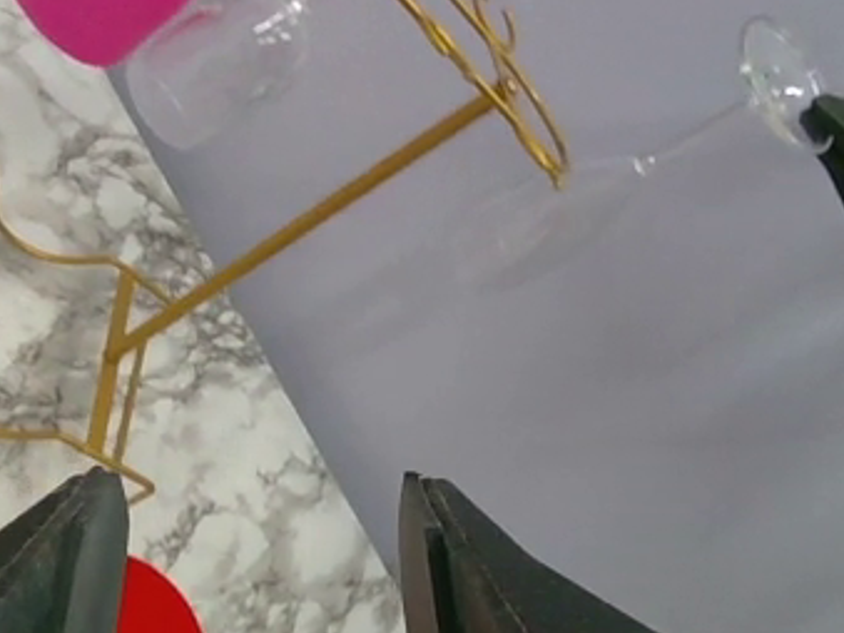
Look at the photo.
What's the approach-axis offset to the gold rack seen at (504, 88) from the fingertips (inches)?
Roughly 12.6 in.

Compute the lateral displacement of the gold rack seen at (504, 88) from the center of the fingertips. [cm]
10.2 cm to the right.

